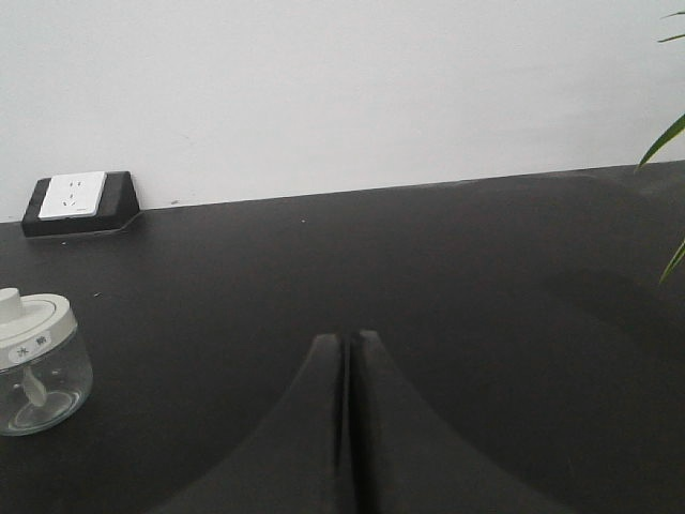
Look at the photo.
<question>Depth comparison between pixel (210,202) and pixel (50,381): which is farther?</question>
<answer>pixel (210,202)</answer>
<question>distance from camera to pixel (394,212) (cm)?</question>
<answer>77.0</answer>
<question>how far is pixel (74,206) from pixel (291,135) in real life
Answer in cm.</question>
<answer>35.2</answer>
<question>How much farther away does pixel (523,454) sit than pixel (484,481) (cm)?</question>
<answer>26.7</answer>
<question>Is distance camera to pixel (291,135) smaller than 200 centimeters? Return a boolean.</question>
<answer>true</answer>
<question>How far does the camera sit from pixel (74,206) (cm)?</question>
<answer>81.9</answer>
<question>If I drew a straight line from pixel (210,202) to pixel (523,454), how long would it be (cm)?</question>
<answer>68.7</answer>
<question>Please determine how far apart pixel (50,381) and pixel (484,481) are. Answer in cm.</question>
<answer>39.0</answer>
